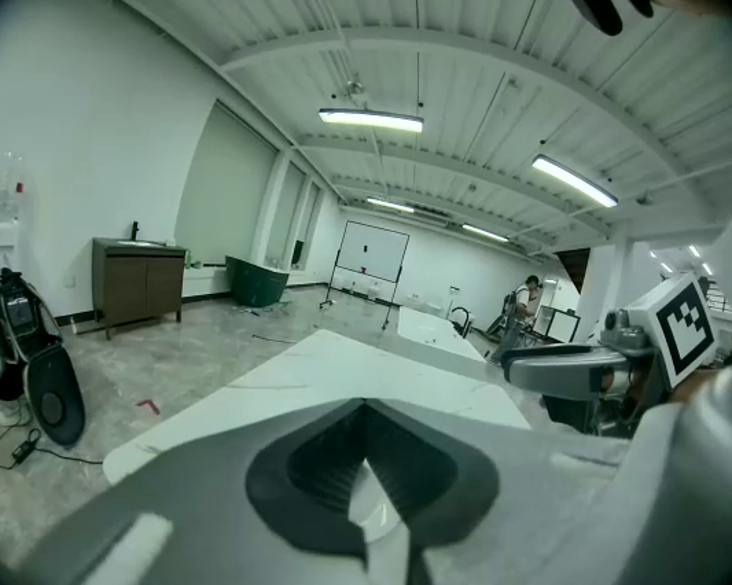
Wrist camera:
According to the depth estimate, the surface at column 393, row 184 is 14 ft from the camera.
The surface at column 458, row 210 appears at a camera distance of 14 ft.
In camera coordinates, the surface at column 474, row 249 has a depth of 15 ft.
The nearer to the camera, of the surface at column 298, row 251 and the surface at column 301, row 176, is the surface at column 301, row 176.
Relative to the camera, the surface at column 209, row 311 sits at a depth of 7 ft.
